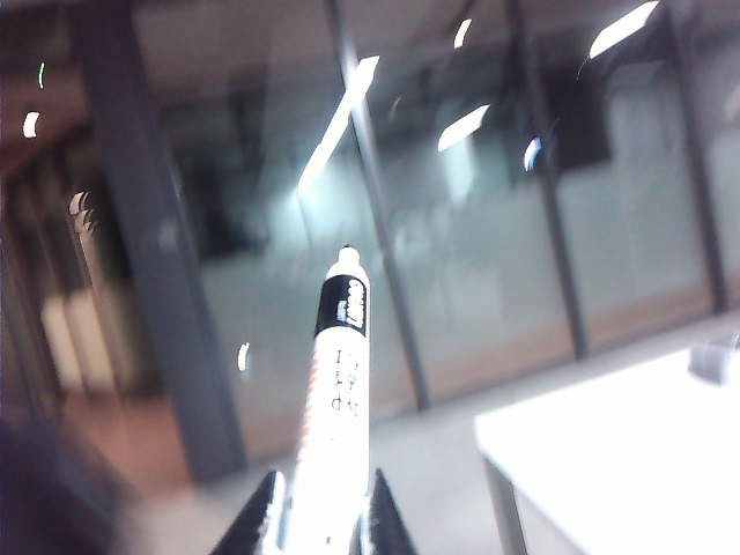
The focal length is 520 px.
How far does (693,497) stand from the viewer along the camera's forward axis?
0.72 meters

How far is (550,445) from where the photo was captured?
967 millimetres

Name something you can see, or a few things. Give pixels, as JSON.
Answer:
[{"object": "marker pen", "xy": [337, 417]}]

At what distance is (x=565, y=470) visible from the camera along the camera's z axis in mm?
870

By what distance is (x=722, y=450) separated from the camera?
81.8 cm
